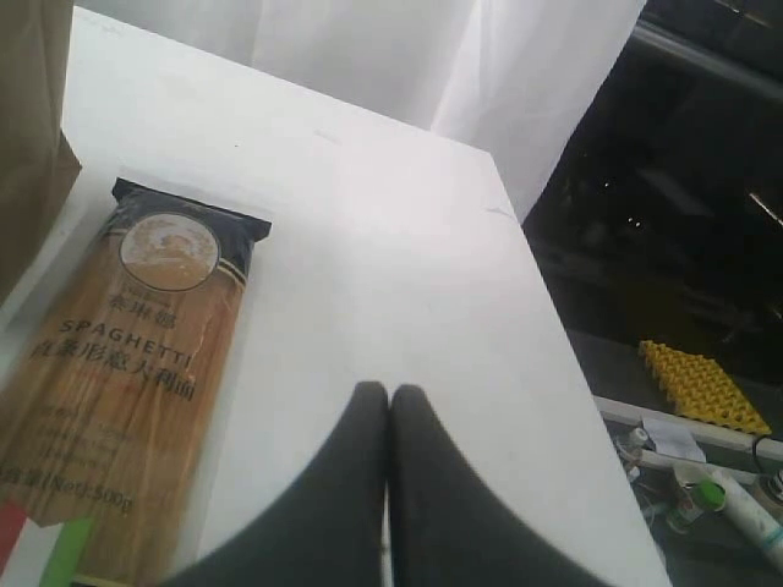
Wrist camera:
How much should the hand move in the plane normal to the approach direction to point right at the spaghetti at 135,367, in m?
Left by 0.116 m, then down by 0.071 m.
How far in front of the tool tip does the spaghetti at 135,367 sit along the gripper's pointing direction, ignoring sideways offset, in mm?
148 mm.
